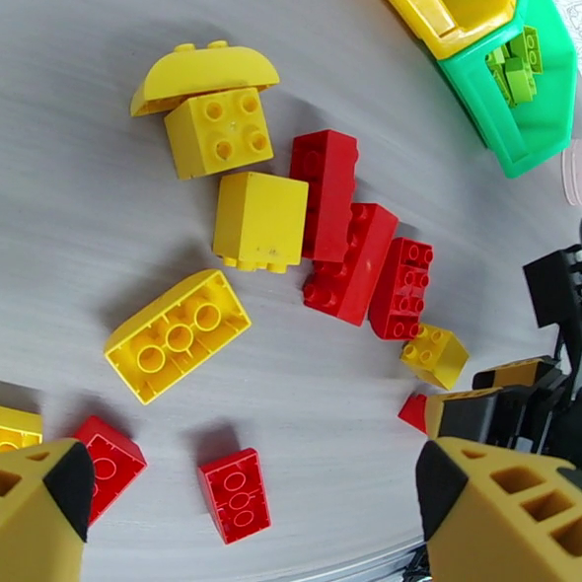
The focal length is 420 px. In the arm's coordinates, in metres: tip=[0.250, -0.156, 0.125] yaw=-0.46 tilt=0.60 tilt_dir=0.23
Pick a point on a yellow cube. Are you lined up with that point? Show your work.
Yellow cube: at (259, 220)
Spot straight below the gripper: (140, 361)
Gap right in the image ~ 0.051 m
Gap up in the image ~ 0.061 m
Image right, in the arm's axes = (cos(yaw), sin(yaw)) = (cos(-0.46), sin(-0.46)) = (0.896, -0.444)
Image up, in the arm's axes = (-sin(yaw), cos(yaw)) = (0.444, 0.896)
Move = gap right * image right + gap up * image up = 0.051 * (0.896, -0.444) + 0.061 * (0.444, 0.896) = (0.073, 0.032) m
New position = tip + move = (0.250, -0.156) + (0.073, 0.032) = (0.323, -0.124) m
Length of the move = sqrt(0.073**2 + 0.032**2) = 0.080 m
Lined up (within 0.02 m)? 0.080 >= 0.02, so no
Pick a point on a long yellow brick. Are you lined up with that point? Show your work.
Long yellow brick: at (178, 335)
Spot straight below the gripper: (140, 361)
Gap right in the image ~ 0.019 m
Gap up in the image ~ 0.009 m
Image right, in the arm's axes = (cos(yaw), sin(yaw)) = (cos(-0.46), sin(-0.46)) = (0.896, -0.444)
Image up, in the arm's axes = (-sin(yaw), cos(yaw)) = (0.444, 0.896)
Move = gap right * image right + gap up * image up = 0.019 * (0.896, -0.444) + 0.009 * (0.444, 0.896) = (0.021, 0.000) m
New position = tip + move = (0.250, -0.156) + (0.021, 0.000) = (0.271, -0.156) m
Length of the move = sqrt(0.021**2 + 0.000**2) = 0.021 m
Lined up (within 0.02 m)? 0.021 >= 0.02, so no
